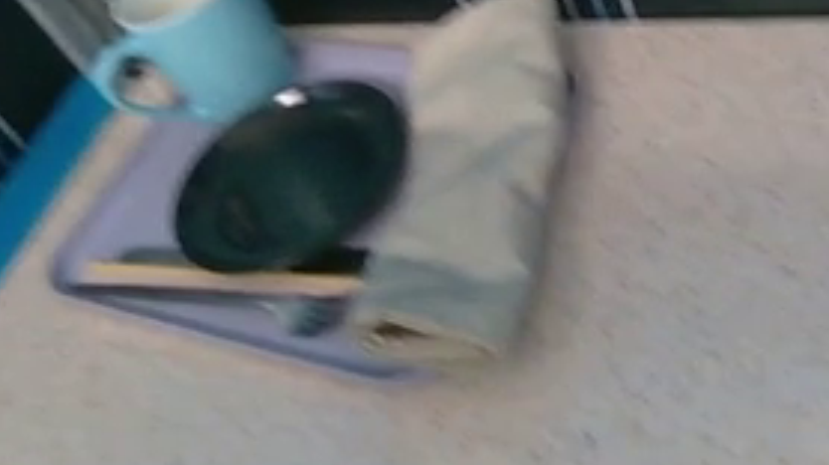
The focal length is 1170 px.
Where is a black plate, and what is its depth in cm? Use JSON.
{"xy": [293, 177], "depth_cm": 69.9}
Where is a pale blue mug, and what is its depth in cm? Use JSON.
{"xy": [195, 19], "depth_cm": 68.7}
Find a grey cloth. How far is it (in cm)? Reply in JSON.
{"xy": [454, 266], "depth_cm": 56.8}
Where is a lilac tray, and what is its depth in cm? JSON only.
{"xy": [129, 216], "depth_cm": 74.1}
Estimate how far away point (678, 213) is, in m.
0.591
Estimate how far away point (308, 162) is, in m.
0.702
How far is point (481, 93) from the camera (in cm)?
65.5
